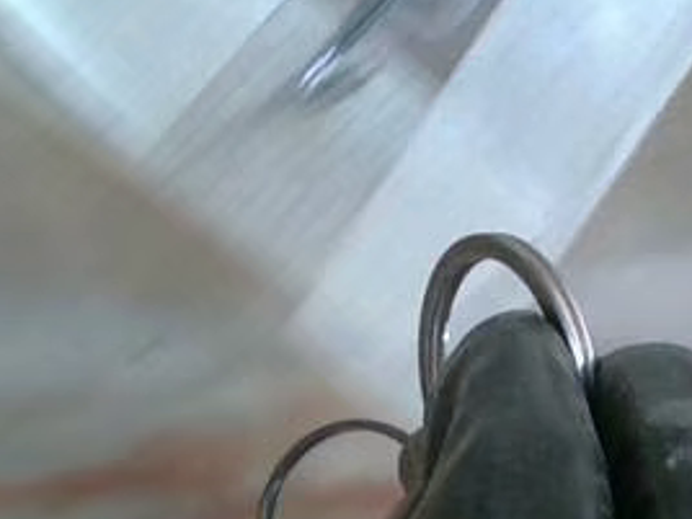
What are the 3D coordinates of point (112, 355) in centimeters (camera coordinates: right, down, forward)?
(-3.0, 1.2, 13.7)

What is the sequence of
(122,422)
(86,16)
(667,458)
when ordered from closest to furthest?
(667,458) → (86,16) → (122,422)

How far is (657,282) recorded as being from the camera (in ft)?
0.54

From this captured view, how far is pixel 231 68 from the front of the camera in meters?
0.13

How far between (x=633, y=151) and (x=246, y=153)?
58 mm

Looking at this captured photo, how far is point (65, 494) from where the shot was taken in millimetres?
142

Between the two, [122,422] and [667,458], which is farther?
[122,422]

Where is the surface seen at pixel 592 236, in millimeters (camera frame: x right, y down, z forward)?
(37, -3, 155)

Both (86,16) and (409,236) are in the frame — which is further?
(409,236)

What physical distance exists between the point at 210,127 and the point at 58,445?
4.6 cm

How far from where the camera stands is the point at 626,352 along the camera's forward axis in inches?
3.65

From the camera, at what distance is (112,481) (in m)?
0.14

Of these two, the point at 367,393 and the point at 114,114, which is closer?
the point at 114,114

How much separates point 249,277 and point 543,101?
0.05 m

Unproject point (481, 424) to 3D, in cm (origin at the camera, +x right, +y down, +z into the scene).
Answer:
(1.0, 1.2, 7.4)

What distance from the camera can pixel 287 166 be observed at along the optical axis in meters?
0.14

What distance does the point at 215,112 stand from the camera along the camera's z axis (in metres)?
0.13

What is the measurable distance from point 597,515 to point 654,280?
0.344 feet

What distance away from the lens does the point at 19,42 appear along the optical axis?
11.9 centimetres

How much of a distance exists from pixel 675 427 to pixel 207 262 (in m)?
0.08

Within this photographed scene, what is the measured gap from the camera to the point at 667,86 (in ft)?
0.49

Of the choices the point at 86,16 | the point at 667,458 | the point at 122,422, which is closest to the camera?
the point at 667,458

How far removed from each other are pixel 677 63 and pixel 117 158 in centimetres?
8.0
